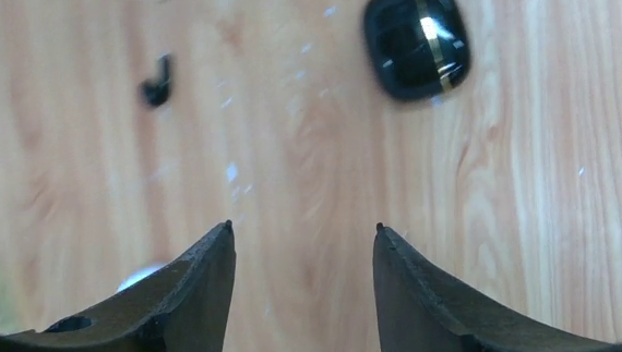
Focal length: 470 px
Which lies at the greater depth: the spot at pixel <354, 77> or the spot at pixel <57, 65>?
Answer: the spot at pixel <57, 65>
Work out which of the spot at pixel <236, 343> and the spot at pixel <471, 51> is closer to the camera.
Answer: the spot at pixel <471, 51>
Does the spot at pixel <390, 256> fall at a range of less than 6 centimetres from the camera? (Y/N)
Answer: N
I'd like the distance from the camera to the spot at pixel <1, 209>. Use cm. Round it.
Answer: 33 centimetres
Depth to the spot at pixel <343, 189>, please. Use cm. Round it.
Answer: 24 centimetres
How far apart are the spot at pixel <390, 256> and the spot at pixel <57, 65> in real space, point to point, in cm? Round it.
Answer: 27 centimetres
How far is the spot at pixel <1, 209> from the spot at pixel <354, 77>, in cm? Round it.
Answer: 26 centimetres
